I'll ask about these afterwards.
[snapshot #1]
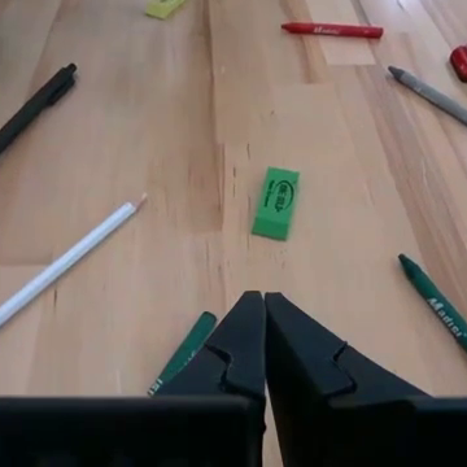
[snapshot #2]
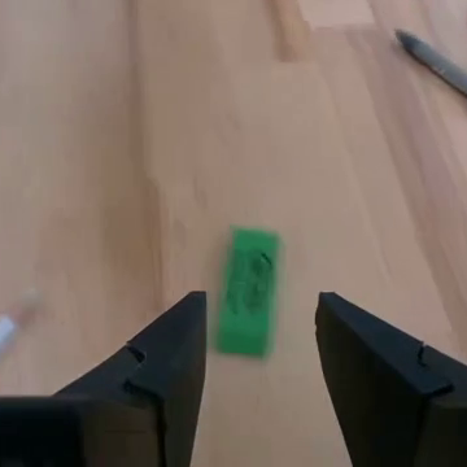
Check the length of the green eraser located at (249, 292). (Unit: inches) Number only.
1.9
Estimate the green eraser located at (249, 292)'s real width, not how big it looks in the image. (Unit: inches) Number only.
0.8
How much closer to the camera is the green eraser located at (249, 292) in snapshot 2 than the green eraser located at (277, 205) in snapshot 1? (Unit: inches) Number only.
3.5
